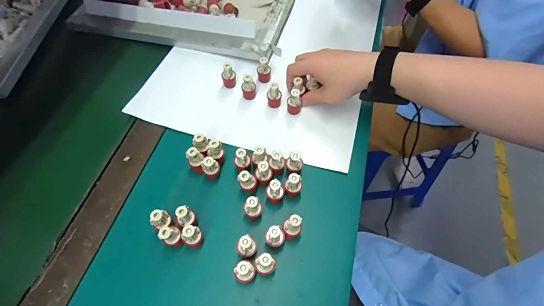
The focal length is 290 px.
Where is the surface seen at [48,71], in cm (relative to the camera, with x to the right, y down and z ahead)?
(-43.2, -15.7, 56.8)

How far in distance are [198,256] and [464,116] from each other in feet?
1.19

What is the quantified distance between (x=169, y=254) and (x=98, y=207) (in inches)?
4.69

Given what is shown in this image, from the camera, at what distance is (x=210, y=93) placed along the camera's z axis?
487 millimetres

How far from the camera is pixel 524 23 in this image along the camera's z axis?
1.329 feet

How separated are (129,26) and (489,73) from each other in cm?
58.5

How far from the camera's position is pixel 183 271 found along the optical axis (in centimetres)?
35.6

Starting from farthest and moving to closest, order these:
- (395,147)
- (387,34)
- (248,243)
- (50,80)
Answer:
(387,34) → (395,147) → (50,80) → (248,243)

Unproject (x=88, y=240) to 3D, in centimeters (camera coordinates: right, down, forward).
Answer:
(-23.0, 11.0, 36.7)

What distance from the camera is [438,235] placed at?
3.699 feet

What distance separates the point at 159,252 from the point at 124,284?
0.05 m

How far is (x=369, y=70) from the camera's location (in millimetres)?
382

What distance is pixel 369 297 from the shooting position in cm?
41.8

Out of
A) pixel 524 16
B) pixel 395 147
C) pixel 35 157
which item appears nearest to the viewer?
pixel 524 16

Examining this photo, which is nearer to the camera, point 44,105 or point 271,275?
point 271,275

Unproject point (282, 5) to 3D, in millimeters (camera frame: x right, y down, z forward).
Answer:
(19, -281, 559)

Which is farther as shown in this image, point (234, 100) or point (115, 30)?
point (115, 30)

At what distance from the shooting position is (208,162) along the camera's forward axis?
0.38 meters

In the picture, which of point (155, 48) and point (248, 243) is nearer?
point (248, 243)

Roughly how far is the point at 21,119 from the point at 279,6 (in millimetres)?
501

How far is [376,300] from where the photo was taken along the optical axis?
1.345 ft

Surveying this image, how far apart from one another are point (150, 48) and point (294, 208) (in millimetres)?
409

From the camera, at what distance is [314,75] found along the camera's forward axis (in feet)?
1.41
